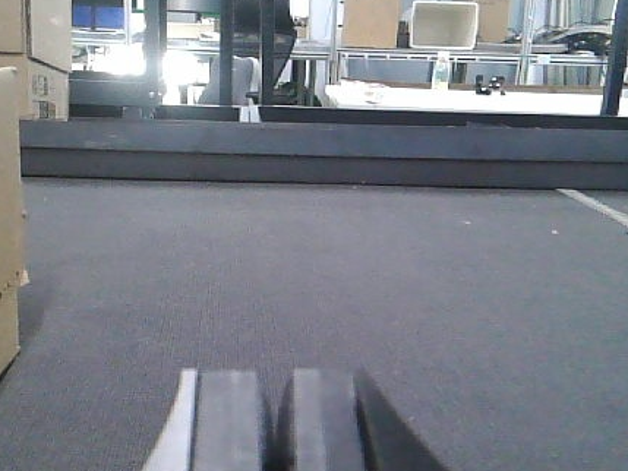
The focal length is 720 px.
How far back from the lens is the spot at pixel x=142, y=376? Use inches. 18.6 in
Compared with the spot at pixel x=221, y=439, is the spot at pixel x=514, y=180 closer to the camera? no
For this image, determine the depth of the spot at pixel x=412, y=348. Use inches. 21.2 in
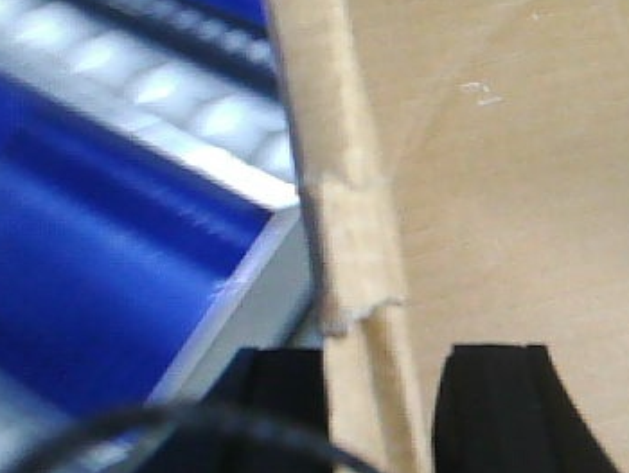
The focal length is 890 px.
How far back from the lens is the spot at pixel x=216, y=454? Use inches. 3.5 in
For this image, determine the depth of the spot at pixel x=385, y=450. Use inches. 3.5 in
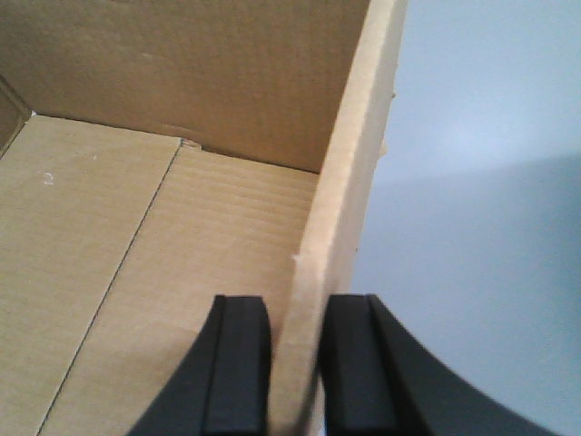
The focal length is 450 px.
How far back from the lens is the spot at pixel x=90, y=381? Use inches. 10.8 in
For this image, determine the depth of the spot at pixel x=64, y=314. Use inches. 11.6 in
